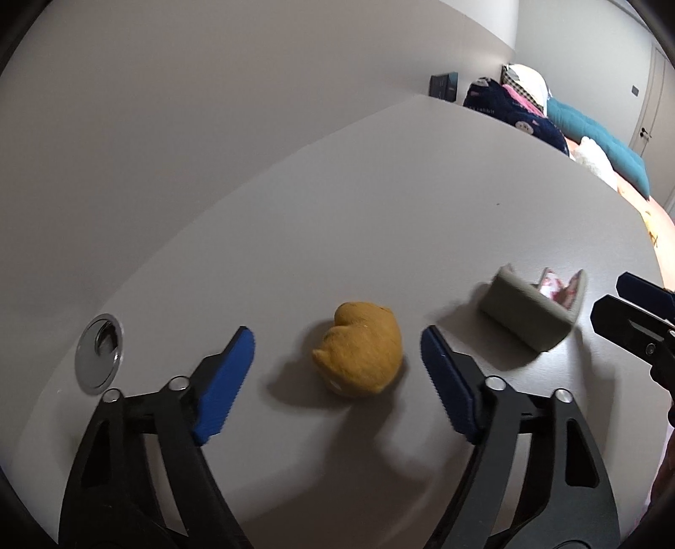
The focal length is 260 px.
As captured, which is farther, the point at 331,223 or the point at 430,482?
the point at 331,223

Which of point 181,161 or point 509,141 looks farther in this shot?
point 509,141

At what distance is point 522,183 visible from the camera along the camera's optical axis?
219 mm

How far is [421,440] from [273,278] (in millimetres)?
122

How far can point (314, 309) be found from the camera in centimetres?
14.2

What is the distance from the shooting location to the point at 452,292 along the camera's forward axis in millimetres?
145

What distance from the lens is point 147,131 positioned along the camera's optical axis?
12.1cm

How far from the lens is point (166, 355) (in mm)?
124

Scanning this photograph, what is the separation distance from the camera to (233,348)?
8.9 centimetres

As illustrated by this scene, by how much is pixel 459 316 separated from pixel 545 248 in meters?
0.114

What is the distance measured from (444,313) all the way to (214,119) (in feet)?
0.692

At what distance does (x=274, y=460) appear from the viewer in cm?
9.3

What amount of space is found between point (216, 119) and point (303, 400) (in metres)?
0.201

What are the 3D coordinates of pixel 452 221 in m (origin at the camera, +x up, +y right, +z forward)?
(0.036, 0.085, 0.181)

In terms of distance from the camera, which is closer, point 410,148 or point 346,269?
point 346,269

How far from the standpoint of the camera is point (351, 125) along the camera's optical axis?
29.3cm

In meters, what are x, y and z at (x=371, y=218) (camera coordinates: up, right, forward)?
(0.037, 0.023, 0.185)

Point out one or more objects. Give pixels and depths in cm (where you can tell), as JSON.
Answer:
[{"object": "grey L-shaped corner guard", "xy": [527, 315], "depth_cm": 10.9}, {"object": "grey table", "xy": [401, 203], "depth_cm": 19.5}, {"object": "round metal cable grommet", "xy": [99, 353]}]
